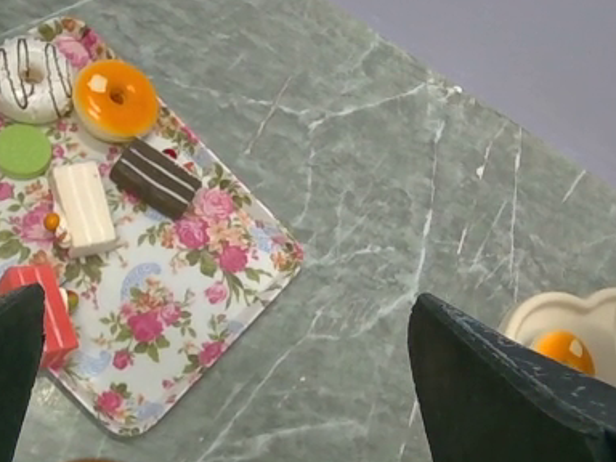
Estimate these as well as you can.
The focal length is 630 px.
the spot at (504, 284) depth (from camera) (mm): 629
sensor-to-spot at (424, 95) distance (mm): 678
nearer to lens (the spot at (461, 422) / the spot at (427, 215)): spot at (461, 422)
